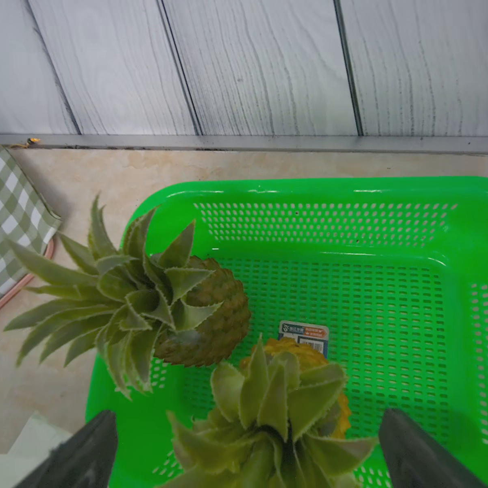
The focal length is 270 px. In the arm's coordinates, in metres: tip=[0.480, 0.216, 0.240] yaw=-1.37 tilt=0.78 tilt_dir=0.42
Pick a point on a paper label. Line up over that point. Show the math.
Paper label: at (303, 336)
Where the gripper would land: (265, 402)
Offset right in the picture ≈ 0.012 m
Offset up in the picture ≈ 0.034 m
Picture right, in the arm's axes = (cos(yaw), sin(yaw)) = (cos(-1.37), sin(-1.37)) = (0.199, -0.980)
Picture up, in the arm's axes = (-sin(yaw), cos(yaw)) = (0.980, 0.199)
Move = offset right × picture right + offset up × picture up = 0.012 × (0.199, -0.980) + 0.034 × (0.980, 0.199) = (0.036, -0.005) m
Target = tip + move = (0.480, 0.216) + (0.036, -0.005) = (0.516, 0.211) m
Length of the move = √(0.036² + (-0.005)²) = 0.036 m
Lined up to begin with (within 0.02 m)? 0.036 ≥ 0.02, so no
